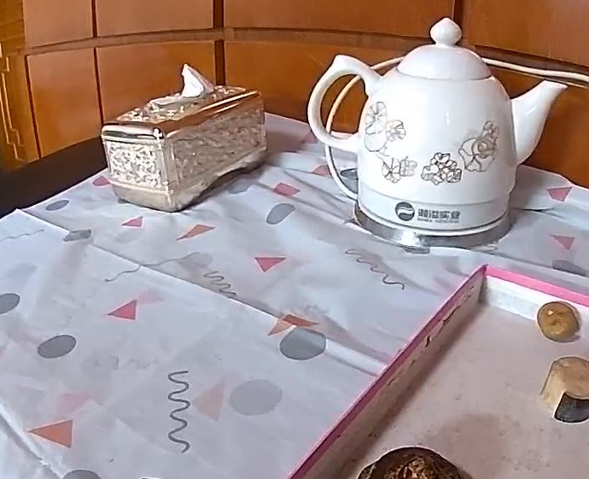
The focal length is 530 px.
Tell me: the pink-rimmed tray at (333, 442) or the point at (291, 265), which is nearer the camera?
The closer one is the pink-rimmed tray at (333, 442).

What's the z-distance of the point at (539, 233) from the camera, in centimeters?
Maybe 45.9 cm.

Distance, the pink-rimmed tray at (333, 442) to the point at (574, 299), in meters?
It comes to 0.205 m.

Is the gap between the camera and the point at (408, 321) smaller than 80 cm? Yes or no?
yes

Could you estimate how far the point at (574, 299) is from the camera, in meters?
Approximately 0.321 m.

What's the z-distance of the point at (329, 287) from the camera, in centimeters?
Somewhere near 39.5 cm.

